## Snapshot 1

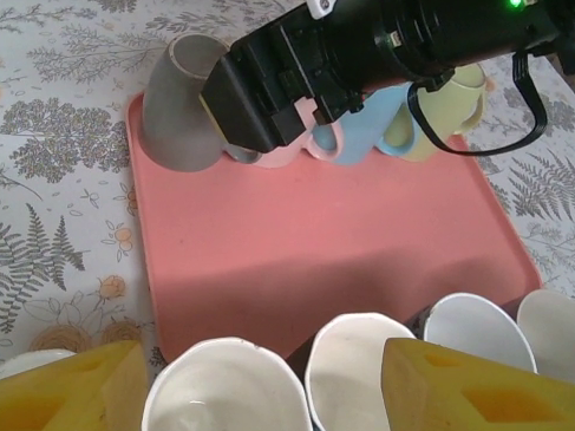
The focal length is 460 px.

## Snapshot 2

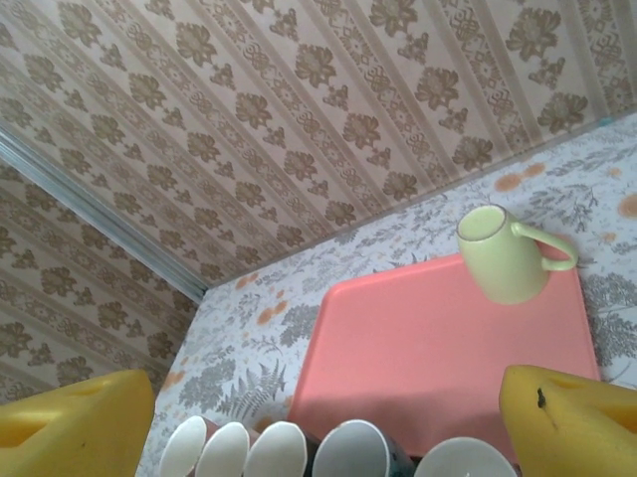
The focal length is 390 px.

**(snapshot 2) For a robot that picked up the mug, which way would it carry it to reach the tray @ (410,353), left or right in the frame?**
left

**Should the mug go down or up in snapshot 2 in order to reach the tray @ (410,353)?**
down

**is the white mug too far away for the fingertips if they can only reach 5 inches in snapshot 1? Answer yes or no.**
yes

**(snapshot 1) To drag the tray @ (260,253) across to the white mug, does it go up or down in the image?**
down

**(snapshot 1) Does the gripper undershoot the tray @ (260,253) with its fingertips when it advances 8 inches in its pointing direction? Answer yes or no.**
yes

